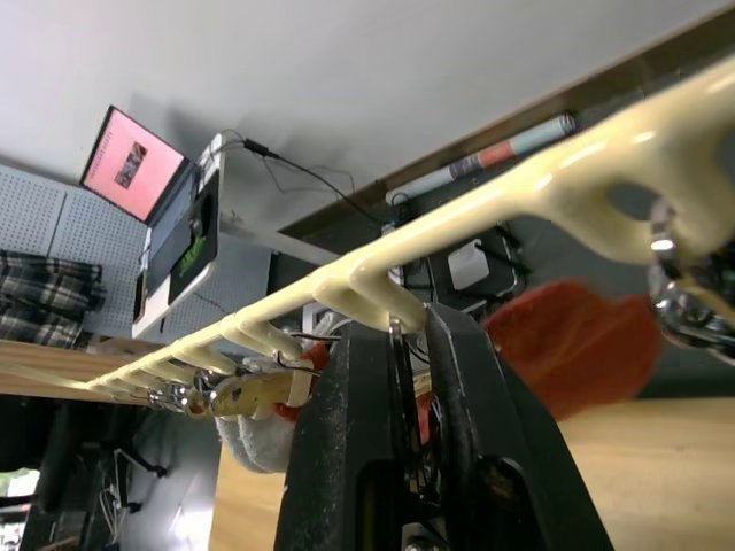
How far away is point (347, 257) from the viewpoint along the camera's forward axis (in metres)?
0.088

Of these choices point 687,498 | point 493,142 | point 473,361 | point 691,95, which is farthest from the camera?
point 493,142

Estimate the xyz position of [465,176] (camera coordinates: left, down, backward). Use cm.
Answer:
(-27.8, -27.8, -127.1)

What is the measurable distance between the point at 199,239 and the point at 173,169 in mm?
302

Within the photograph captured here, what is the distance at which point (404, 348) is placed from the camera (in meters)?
0.085

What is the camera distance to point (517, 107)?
1114 mm

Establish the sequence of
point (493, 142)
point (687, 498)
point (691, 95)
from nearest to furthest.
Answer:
1. point (691, 95)
2. point (687, 498)
3. point (493, 142)

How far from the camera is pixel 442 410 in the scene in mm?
71

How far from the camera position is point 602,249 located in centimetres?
7.1

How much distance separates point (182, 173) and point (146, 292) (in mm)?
365

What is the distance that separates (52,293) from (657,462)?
1624 mm

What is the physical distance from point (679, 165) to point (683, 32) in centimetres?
111.1

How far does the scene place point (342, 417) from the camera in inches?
2.50

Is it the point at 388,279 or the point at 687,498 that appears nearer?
the point at 388,279

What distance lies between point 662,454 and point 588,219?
25.5 centimetres

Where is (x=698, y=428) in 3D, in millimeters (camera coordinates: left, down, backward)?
(-182, 85, -241)

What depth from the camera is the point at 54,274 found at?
4.577 ft

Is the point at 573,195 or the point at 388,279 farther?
the point at 388,279

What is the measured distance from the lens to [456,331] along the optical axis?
0.270 feet

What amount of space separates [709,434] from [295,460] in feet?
0.882

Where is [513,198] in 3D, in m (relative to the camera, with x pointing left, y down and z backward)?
(-0.022, -0.011, -0.067)

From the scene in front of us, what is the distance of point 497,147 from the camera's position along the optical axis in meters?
1.183
